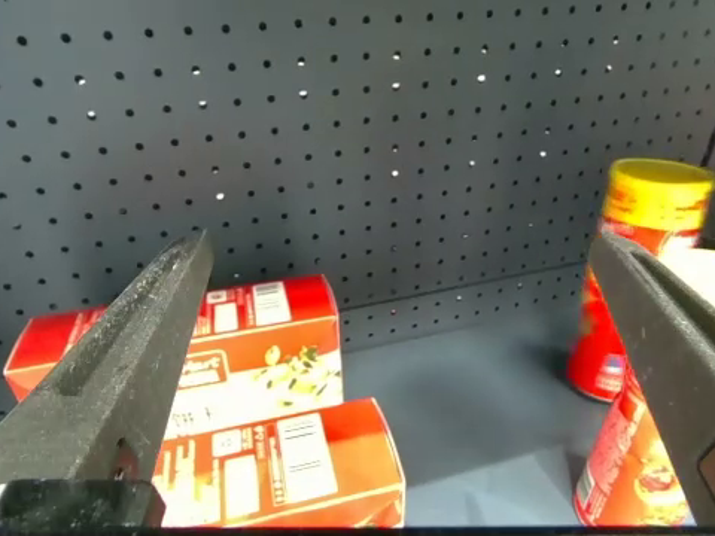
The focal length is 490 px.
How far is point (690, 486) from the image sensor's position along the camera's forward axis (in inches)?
3.45

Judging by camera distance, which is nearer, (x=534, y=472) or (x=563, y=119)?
(x=534, y=472)

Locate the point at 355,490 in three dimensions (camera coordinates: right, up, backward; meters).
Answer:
(-0.001, -0.104, -0.224)

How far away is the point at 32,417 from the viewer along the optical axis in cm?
7.2

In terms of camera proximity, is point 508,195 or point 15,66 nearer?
point 15,66

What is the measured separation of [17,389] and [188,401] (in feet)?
0.34

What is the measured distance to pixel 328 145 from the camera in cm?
45.6

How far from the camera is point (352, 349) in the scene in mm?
513

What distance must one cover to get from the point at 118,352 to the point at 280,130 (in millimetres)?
376

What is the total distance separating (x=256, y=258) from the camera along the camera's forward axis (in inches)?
18.57

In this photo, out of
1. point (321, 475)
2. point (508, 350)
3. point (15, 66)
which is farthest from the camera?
point (508, 350)

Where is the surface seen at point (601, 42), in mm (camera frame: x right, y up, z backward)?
(260, 241, -513)

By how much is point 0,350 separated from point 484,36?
0.54m

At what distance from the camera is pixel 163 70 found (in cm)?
38.4

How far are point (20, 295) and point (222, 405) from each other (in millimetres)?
227

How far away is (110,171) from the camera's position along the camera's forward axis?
0.41 metres

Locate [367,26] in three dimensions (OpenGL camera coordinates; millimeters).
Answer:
(9, 210, -422)

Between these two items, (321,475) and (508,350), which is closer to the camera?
(321,475)

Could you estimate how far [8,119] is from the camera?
36.7 centimetres

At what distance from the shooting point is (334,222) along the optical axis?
1.585ft

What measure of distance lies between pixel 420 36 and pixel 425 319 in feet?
0.93

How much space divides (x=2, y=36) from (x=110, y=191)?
0.13 m

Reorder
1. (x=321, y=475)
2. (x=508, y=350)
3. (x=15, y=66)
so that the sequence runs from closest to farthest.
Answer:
(x=321, y=475)
(x=15, y=66)
(x=508, y=350)
